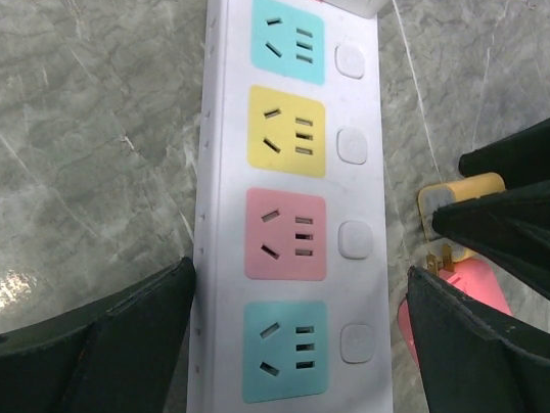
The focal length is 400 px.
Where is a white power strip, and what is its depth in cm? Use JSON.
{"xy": [290, 385], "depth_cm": 14.1}
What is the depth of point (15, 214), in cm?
13.8
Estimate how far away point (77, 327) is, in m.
0.09
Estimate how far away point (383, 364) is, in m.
0.16
